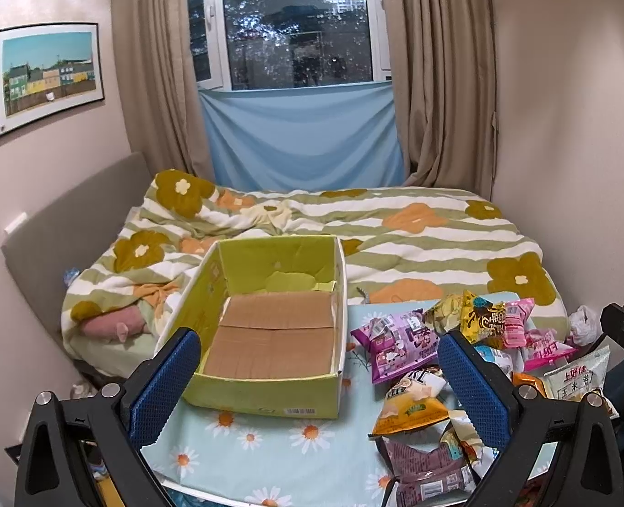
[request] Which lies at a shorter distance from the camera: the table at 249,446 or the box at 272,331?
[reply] table
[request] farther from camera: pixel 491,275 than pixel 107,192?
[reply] no
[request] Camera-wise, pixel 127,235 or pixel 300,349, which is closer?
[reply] pixel 300,349
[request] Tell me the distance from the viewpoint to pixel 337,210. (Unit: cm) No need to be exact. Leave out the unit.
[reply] 121
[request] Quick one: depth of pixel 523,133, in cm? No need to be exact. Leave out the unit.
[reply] 102
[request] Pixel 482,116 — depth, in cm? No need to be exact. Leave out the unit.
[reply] 124
